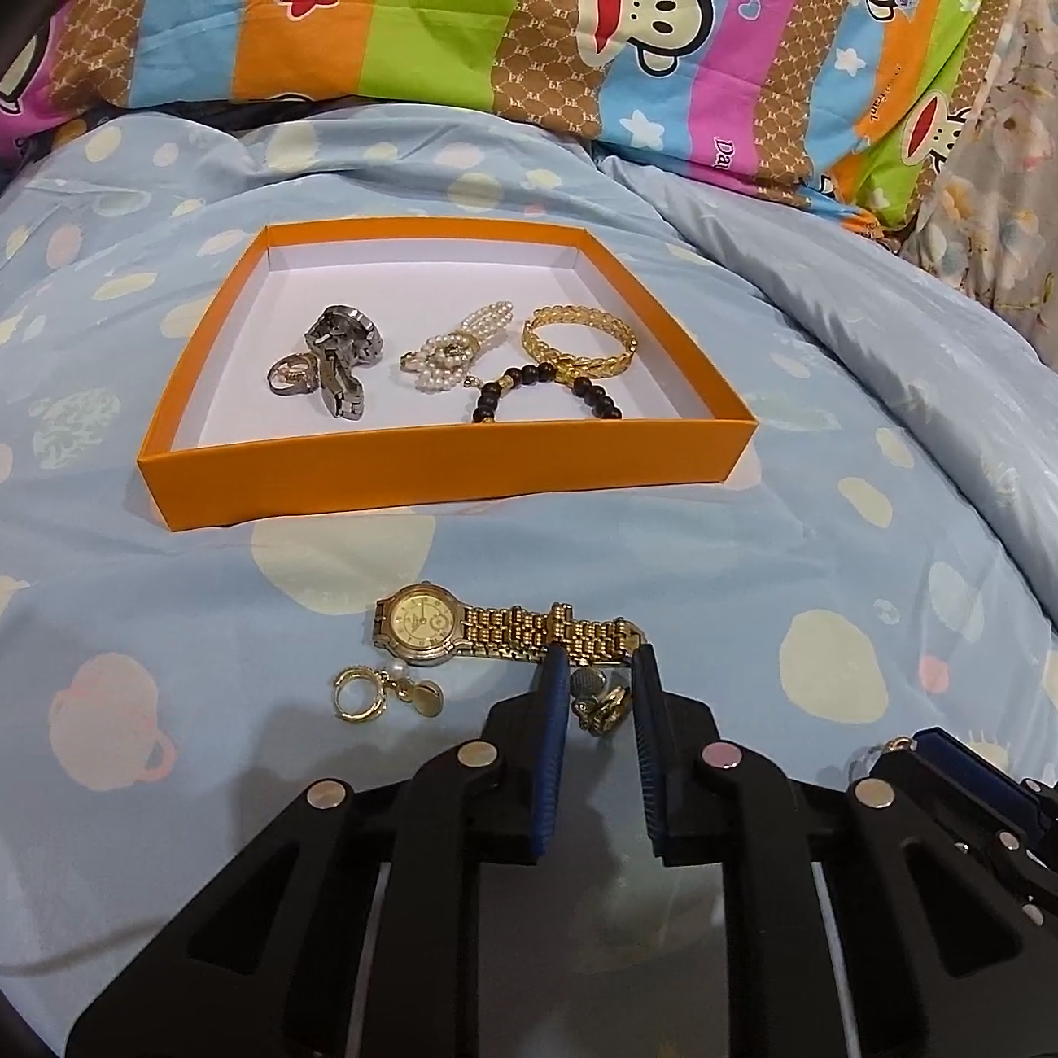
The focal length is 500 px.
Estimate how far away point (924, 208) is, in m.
0.713
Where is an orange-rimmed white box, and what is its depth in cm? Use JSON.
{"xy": [229, 453], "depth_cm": 10.6}
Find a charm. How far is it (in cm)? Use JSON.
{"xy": [442, 361], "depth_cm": 18.9}
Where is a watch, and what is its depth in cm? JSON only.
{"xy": [424, 626], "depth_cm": 12.3}
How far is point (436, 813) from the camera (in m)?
0.063
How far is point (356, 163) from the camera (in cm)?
29.7
